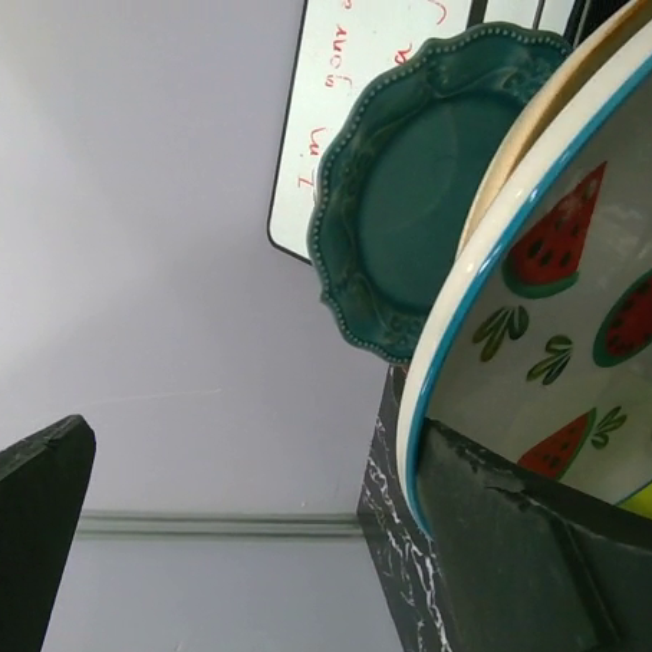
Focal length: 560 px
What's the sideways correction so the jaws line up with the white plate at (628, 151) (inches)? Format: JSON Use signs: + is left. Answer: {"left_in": -3.7}
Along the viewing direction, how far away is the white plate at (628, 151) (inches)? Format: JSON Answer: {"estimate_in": 5.4}
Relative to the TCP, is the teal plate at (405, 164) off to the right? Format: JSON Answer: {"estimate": true}
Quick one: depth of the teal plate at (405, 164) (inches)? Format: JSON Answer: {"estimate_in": 12.6}
